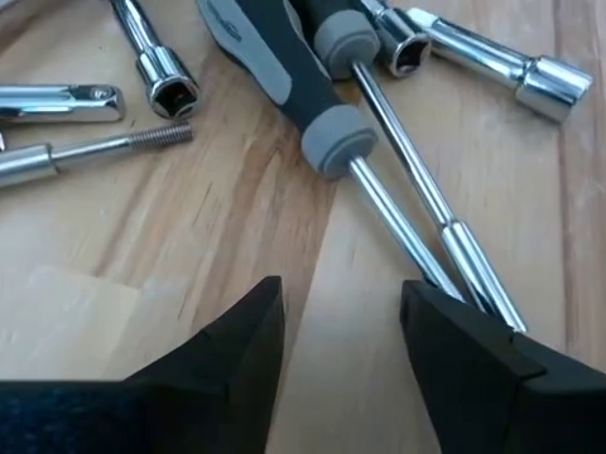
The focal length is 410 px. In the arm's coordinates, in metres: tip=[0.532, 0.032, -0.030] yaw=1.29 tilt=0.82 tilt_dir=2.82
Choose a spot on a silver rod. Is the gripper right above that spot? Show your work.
Silver rod: at (392, 215)
Where the gripper would land: (345, 297)
Error right in the picture ≈ 0.012 m
Error up in the picture ≈ 0.019 m
Picture right, in the arm's axes = (cos(yaw), sin(yaw)) = (cos(1.29), sin(1.29)) = (0.277, 0.961)
Picture up, in the arm's axes = (-sin(yaw), cos(yaw)) = (-0.961, 0.277)
Move = error right × picture right + error up × picture up = 0.012 × (0.277, 0.961) + 0.019 × (-0.961, 0.277) = (-0.015, 0.017) m
Target = tip + move = (0.532, 0.032) + (-0.015, 0.017) = (0.517, 0.049) m
Length of the move = √((-0.015)² + 0.017²) = 0.023 m
Lined up (within 0.02 m)? 0.023 ≥ 0.02, so no
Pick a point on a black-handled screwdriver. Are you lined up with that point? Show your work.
Black-handled screwdriver: at (254, 25)
Where the gripper would land: (345, 297)
Error right in the picture ≈ -0.026 m
Error up in the picture ≈ 0.068 m
Picture right, in the arm's axes = (cos(yaw), sin(yaw)) = (cos(1.29), sin(1.29)) = (0.277, 0.961)
Picture up, in the arm's axes = (-sin(yaw), cos(yaw)) = (-0.961, 0.277)
Move = error right × picture right + error up × picture up = -0.026 × (0.277, 0.961) + 0.068 × (-0.961, 0.277) = (-0.073, -0.006) m
Target = tip + move = (0.532, 0.032) + (-0.073, -0.006) = (0.459, 0.026) m
Length of the move = √((-0.073)² + (-0.006)²) = 0.073 m
Lined up (within 0.02 m)? 0.073 ≥ 0.02, so no
